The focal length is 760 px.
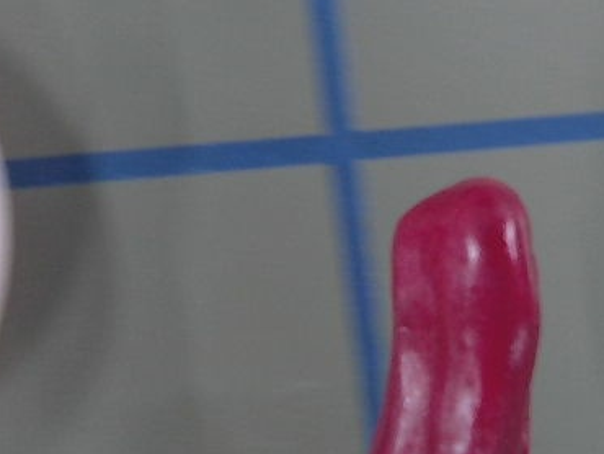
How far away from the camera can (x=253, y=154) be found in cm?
26.7

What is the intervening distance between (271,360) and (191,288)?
3.7 cm

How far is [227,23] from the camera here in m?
0.266

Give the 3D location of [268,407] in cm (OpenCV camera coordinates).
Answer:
(-1.2, 6.3, 26.6)

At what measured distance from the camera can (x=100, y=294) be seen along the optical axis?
26.6 cm

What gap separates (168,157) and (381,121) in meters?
0.074

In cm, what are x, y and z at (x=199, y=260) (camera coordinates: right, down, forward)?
(-3.5, 1.2, 26.6)

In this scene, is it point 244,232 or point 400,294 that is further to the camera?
point 244,232

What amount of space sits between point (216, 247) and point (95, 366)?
2.28 inches

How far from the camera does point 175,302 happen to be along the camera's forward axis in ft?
0.873

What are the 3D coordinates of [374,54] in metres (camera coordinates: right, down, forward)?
(0.026, -0.060, 0.267)

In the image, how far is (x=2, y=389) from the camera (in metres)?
0.266

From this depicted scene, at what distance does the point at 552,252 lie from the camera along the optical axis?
0.267 m

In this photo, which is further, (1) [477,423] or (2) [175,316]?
(2) [175,316]

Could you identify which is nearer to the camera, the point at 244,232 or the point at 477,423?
the point at 477,423

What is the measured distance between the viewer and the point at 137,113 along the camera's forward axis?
0.873 feet

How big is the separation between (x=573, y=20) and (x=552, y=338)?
11.5 centimetres

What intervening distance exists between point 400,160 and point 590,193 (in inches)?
2.76

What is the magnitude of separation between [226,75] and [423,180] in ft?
0.253

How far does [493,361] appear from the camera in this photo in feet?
0.396

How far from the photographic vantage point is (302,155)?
0.267 m
